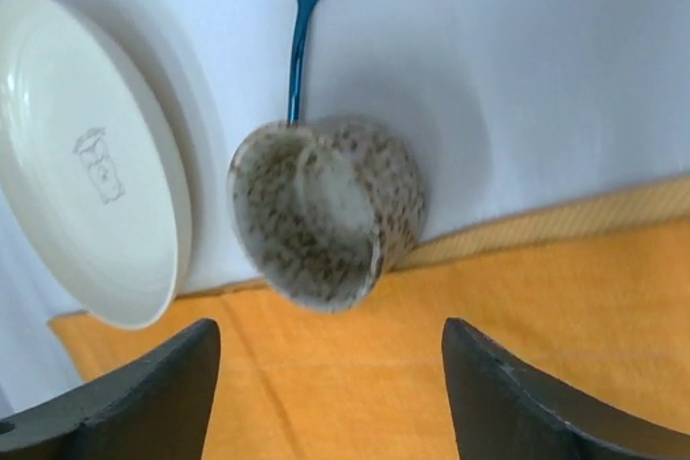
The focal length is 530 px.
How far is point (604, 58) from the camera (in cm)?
14.6
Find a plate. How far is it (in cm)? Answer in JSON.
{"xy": [78, 136], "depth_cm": 32.2}
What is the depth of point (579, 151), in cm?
15.9
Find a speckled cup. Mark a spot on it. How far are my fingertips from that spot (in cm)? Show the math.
Where the fingertips would meet: at (329, 327), depth ≈ 14.9 cm
Speckled cup: at (326, 194), depth ≈ 22.0 cm
Ahead = object depth - fingertip depth = 22.0 - 14.9 = 7.1 cm
Right of the fingertips ≈ -0.3 cm
Down from the fingertips ≈ -4.6 cm
Straight-line distance = √(ahead² + right² + down²) = √(7.1² + (-0.3)² + (-4.6)²) = 8.5 cm
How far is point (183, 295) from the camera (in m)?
0.322
